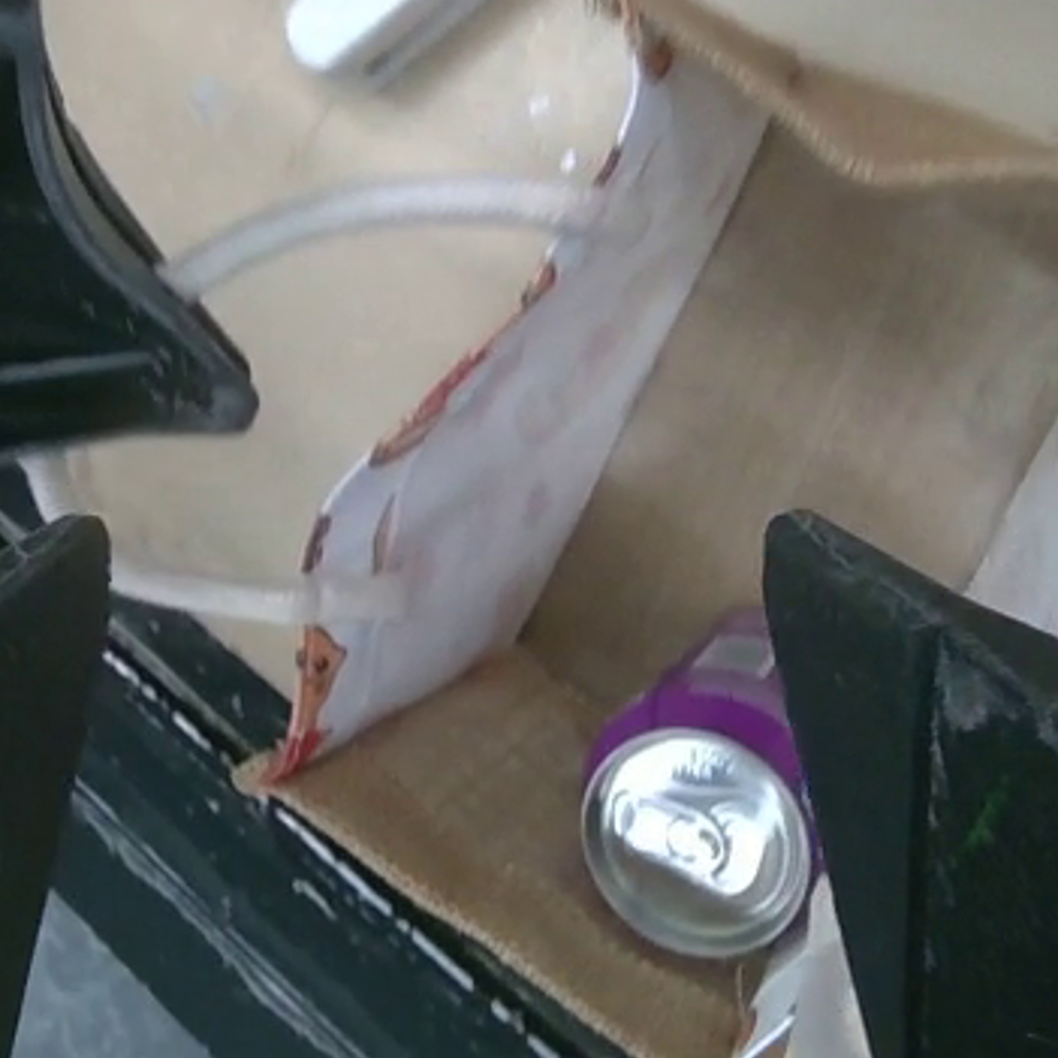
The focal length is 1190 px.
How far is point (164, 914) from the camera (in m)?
0.488
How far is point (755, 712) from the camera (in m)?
0.281
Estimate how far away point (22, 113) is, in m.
0.200
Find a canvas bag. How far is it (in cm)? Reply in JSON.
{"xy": [863, 311], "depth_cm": 35.9}
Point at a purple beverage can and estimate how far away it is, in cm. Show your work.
Position in the image: (697, 833)
Endpoints: (668, 673), (719, 958)
Apparent size = √((719 − 668)² + (958 − 673)²) = 290 px
Actual size ≈ 6.6 cm
Depth = focal length × actual size / apparent size = 1190 × 6.6 / 290 = 27.1 cm
